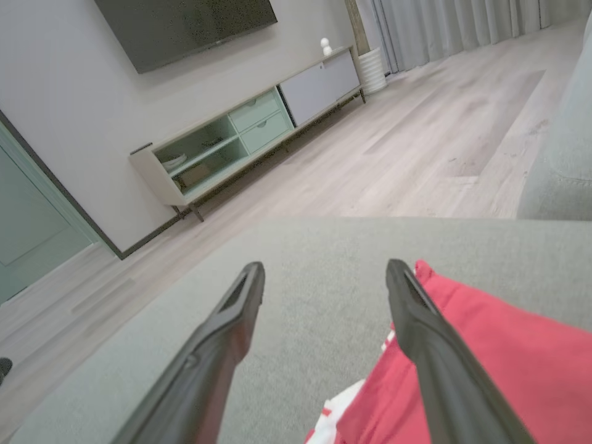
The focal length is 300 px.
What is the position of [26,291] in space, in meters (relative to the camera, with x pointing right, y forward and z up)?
(-2.084, 2.419, -0.539)

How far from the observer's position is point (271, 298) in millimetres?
311

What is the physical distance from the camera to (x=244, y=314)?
85 millimetres

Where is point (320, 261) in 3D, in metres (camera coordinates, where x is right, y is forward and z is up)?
(0.027, 0.336, -0.044)

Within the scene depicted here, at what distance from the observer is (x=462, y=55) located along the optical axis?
2839 mm

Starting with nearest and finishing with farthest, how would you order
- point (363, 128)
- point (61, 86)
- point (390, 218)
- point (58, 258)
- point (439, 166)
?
point (390, 218) < point (439, 166) < point (61, 86) < point (363, 128) < point (58, 258)

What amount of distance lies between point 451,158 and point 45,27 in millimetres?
2126

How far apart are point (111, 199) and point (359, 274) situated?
6.630 ft

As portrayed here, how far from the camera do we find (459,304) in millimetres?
152

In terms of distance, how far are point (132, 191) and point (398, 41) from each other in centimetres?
310.1

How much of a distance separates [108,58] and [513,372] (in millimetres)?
2328

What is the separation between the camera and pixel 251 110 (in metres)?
2.11

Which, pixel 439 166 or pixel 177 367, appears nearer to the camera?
pixel 177 367

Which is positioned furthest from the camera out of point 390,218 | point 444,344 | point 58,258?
point 58,258

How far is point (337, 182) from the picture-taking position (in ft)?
5.07

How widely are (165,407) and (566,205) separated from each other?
449mm

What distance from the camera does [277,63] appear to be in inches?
102.21

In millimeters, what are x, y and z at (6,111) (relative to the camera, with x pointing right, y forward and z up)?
(-1439, 1606, 547)

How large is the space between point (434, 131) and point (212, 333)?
1.73 meters

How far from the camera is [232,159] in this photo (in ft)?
7.28

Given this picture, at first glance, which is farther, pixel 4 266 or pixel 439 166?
pixel 4 266

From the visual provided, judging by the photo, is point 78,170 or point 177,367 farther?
point 78,170

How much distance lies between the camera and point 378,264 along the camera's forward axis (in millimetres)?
287
